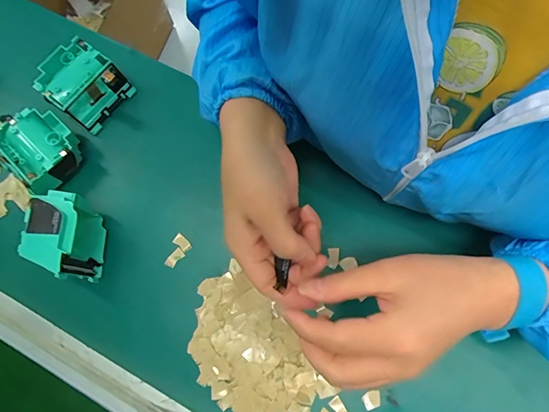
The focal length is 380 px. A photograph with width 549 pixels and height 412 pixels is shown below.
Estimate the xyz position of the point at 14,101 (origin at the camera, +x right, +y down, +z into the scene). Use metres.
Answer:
(-0.286, -0.115, 0.417)

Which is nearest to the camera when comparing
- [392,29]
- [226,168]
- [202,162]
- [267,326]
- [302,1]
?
[392,29]

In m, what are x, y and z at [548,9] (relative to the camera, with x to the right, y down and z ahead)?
(0.132, -0.095, 0.184)

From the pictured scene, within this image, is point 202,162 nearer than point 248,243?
No

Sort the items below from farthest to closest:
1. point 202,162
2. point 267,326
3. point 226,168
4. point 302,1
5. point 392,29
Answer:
point 202,162 → point 267,326 → point 226,168 → point 302,1 → point 392,29

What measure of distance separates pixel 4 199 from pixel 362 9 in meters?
0.397

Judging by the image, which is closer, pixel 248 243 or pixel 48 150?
pixel 248 243

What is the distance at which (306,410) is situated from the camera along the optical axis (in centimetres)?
34.7

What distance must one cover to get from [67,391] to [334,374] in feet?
0.901

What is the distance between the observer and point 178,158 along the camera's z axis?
421 millimetres

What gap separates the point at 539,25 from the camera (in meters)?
0.189

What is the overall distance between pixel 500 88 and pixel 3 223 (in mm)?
458

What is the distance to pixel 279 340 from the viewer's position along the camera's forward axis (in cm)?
35.8

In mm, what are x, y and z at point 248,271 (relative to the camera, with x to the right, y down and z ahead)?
(-20, 50, 293)

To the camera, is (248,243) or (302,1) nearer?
(302,1)

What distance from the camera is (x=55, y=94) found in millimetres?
390

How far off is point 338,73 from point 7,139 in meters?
0.330

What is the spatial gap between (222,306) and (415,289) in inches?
7.62

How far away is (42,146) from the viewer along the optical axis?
1.232ft

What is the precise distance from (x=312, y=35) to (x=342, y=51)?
2.5cm

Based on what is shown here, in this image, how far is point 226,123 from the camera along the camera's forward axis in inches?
11.94

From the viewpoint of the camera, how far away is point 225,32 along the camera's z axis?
1.083 ft

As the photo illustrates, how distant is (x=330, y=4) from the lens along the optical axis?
0.230 metres
